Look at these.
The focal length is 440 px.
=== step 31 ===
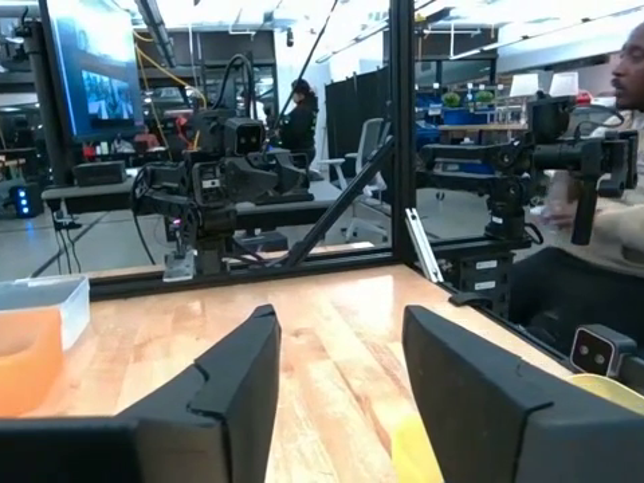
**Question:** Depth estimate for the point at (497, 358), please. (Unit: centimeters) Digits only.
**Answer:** 7.6

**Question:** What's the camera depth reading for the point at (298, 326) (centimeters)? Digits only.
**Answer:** 59.3

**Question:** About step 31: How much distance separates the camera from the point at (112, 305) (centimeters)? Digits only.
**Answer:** 68.3

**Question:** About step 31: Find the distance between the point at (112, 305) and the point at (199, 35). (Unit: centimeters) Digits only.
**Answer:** 498.4

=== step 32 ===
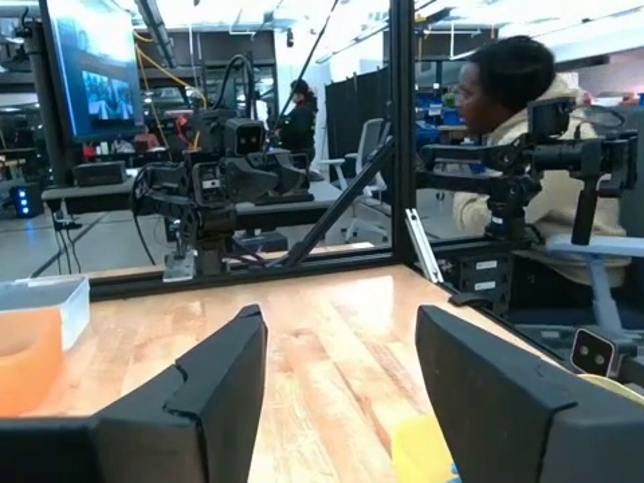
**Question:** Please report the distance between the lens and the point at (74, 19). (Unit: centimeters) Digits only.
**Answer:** 100.3

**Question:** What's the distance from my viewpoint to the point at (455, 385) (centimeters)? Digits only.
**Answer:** 8.6

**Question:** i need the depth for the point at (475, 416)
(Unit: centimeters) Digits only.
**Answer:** 7.9

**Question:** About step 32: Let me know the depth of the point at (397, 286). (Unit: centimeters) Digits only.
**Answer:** 72.4

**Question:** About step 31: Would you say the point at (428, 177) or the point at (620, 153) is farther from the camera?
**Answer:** point at (428, 177)

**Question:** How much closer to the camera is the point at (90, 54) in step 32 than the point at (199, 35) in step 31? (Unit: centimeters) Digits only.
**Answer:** 380.8

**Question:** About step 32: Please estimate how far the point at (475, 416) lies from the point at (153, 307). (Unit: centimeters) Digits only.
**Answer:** 66.1

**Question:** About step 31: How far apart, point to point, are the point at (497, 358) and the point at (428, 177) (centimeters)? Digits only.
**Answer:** 78.0

